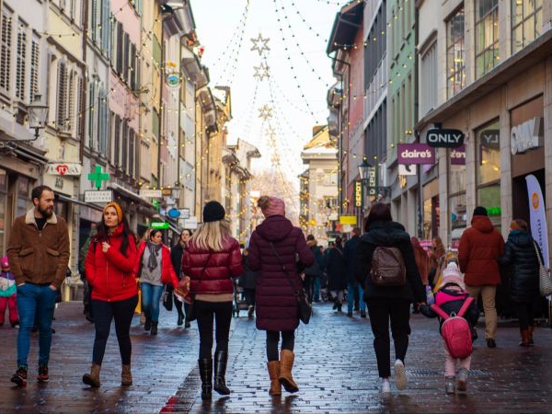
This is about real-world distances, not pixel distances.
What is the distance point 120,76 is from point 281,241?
110 ft

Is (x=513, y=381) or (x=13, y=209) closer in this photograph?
(x=513, y=381)

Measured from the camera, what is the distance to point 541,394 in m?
9.89

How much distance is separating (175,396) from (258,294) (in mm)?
1175

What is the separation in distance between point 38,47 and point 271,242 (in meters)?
20.9

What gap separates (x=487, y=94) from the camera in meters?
25.1

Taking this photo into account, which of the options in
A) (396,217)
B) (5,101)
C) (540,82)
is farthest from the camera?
(396,217)

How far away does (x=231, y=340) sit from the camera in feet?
55.1

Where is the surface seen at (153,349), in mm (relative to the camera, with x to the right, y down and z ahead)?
(-1677, 1941, 15253)

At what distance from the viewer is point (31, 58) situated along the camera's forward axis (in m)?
28.9

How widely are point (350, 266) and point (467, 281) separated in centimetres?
966

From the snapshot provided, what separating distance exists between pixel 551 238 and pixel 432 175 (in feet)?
42.4

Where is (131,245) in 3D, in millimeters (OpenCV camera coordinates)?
(-1378, 363, 10617)

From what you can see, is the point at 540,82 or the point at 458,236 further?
the point at 458,236

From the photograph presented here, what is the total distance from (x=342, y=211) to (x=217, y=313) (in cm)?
6515

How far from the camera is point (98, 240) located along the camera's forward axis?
1060 centimetres

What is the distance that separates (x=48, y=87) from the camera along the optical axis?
31.0m

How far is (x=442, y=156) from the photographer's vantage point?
1205 inches

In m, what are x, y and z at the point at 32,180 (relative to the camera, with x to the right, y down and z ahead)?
(-6.42, -0.69, 29.42)

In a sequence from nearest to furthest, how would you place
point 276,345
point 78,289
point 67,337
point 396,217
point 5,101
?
point 276,345
point 67,337
point 5,101
point 78,289
point 396,217

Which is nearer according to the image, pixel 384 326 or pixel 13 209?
pixel 384 326

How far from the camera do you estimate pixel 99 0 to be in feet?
123

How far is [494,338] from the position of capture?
15698 mm
